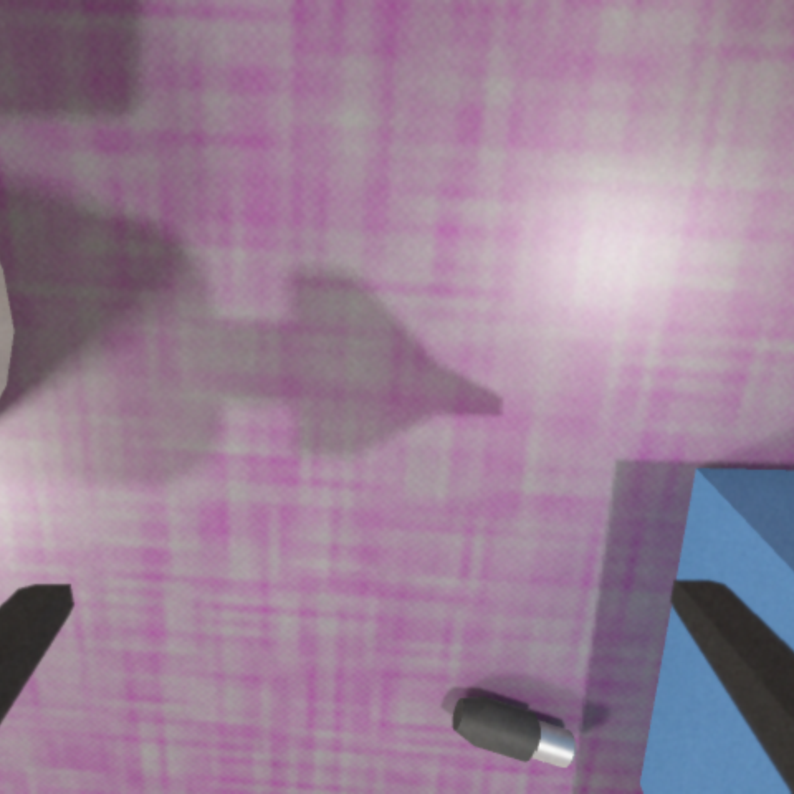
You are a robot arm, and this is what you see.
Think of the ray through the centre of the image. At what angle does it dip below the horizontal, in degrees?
71°
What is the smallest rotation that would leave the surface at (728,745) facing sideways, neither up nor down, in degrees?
0°
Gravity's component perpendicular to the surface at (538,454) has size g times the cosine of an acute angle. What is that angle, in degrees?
0°
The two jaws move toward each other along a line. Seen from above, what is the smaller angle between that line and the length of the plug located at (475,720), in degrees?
19°
